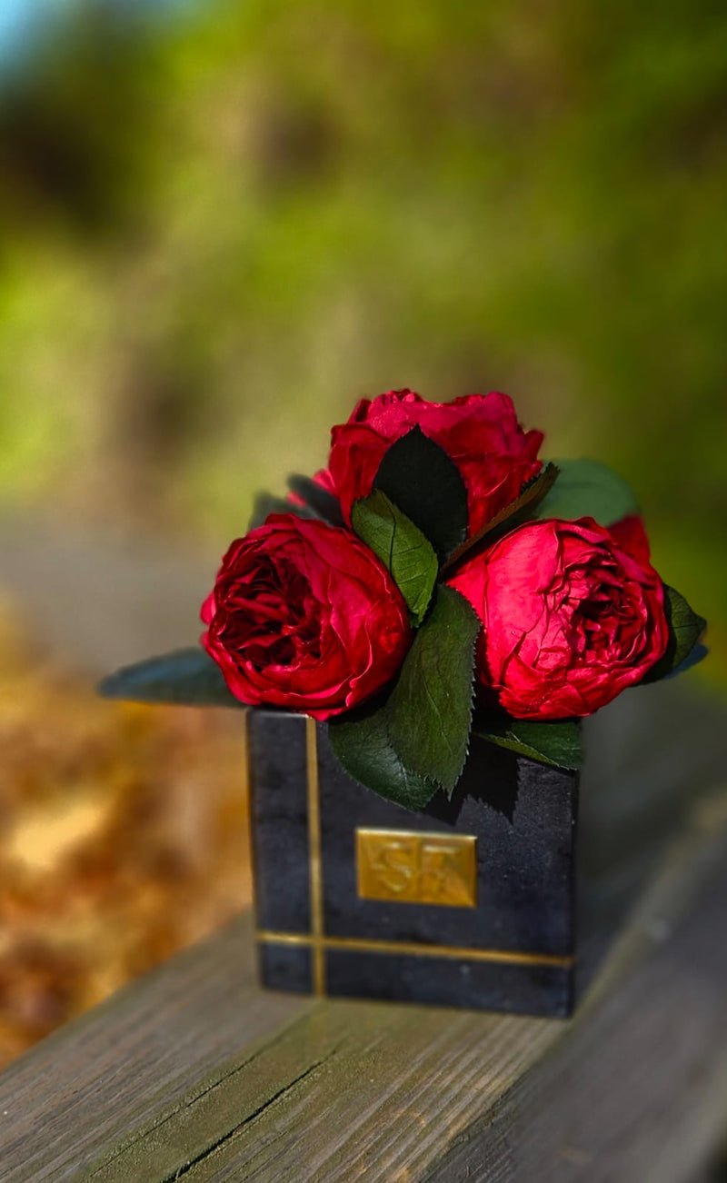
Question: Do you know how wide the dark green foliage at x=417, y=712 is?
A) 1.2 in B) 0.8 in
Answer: A) 1.2 in

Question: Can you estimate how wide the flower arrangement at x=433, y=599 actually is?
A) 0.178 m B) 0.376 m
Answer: A) 0.178 m

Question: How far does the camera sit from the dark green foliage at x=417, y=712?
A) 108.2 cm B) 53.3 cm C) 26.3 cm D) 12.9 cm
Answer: B) 53.3 cm

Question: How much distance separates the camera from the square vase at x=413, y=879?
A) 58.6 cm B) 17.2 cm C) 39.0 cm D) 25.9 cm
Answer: A) 58.6 cm

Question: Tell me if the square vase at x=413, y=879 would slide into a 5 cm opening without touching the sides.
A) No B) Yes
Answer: A) No

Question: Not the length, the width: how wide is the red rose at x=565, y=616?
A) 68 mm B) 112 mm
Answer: A) 68 mm

